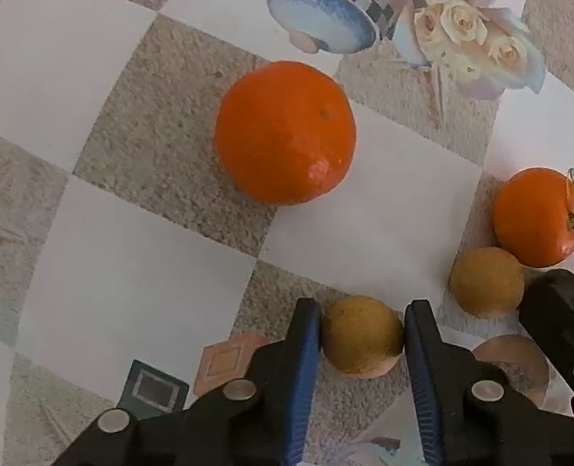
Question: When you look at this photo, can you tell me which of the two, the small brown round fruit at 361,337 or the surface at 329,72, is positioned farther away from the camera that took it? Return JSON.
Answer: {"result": "surface at 329,72"}

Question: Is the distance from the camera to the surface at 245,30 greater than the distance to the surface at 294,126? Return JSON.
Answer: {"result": true}

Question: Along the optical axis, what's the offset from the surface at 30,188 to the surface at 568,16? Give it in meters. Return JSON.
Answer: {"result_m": 0.036}

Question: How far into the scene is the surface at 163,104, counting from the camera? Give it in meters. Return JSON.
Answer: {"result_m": 0.126}

